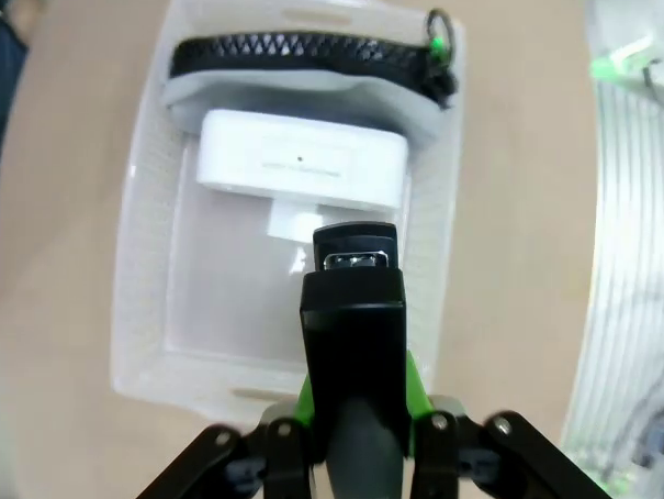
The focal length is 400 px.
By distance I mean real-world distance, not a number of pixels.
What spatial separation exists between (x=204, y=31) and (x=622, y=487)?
2.593 ft

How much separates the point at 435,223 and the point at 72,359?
32.8 cm

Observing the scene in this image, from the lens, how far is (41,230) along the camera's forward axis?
297mm

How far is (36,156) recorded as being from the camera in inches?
11.67

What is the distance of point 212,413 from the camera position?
23.3 centimetres

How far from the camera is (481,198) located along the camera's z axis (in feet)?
1.060

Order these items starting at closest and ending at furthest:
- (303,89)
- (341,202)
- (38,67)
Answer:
(303,89), (341,202), (38,67)

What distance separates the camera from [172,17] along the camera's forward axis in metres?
0.233

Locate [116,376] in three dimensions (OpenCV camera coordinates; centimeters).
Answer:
(-14.3, 8.3, 22.9)

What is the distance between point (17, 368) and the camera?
293 millimetres

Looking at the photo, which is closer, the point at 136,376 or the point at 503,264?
the point at 136,376

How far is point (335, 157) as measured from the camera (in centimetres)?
24.2

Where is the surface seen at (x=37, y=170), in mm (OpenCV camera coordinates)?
(-275, -76, 297)

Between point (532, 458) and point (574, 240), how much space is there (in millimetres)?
315

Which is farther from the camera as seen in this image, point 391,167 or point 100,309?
point 100,309

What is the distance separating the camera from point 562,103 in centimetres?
33.1

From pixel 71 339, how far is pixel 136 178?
176 mm

